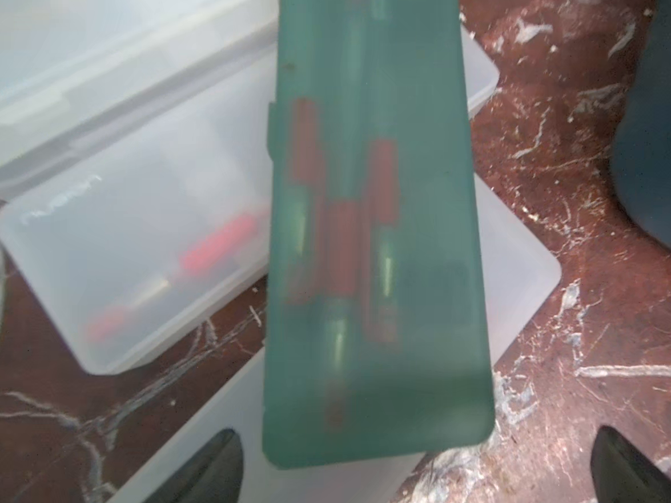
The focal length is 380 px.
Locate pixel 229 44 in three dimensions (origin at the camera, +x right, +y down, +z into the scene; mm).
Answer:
(-43, -82, 169)

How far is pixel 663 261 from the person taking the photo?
171mm

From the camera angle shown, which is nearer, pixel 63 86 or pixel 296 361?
pixel 296 361

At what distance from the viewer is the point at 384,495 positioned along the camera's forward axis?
0.160 metres

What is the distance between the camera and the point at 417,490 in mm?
160

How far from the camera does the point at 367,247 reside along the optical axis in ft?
0.425

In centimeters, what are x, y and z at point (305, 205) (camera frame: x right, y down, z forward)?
(-0.8, -1.4, 13.1)

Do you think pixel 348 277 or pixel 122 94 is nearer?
pixel 348 277

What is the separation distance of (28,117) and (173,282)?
0.226 feet

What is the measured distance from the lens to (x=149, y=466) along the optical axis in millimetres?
144

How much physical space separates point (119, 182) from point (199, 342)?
66 millimetres

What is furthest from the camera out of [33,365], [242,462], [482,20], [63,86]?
[482,20]

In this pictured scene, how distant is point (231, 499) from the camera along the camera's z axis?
0.103m

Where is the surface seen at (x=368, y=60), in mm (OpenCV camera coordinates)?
(13, -67, 139)

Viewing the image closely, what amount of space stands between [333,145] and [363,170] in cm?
1.3

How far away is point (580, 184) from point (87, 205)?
0.218 m

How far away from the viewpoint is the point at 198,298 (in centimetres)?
15.6

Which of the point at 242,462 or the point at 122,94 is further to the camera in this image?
the point at 122,94

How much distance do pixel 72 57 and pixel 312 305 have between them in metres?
0.118

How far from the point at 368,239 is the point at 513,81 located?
0.134 meters

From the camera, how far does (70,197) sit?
0.529 feet

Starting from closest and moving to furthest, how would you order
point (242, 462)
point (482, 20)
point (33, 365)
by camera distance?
point (242, 462) < point (33, 365) < point (482, 20)

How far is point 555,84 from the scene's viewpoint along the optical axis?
7.47 inches
